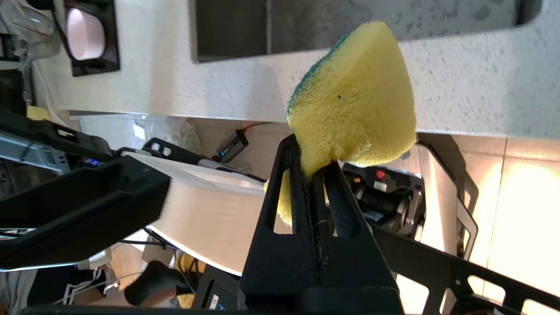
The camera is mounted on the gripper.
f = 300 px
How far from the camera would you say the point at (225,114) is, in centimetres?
I'd say 53.3 cm.

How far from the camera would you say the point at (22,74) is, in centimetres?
Its depth is about 114.5 cm.

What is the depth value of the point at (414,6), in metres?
0.519 m from the camera.

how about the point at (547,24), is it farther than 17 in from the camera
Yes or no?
No

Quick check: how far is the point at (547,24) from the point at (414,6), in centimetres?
Roughly 29.3 cm in a straight line.

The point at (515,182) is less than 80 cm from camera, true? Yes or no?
No

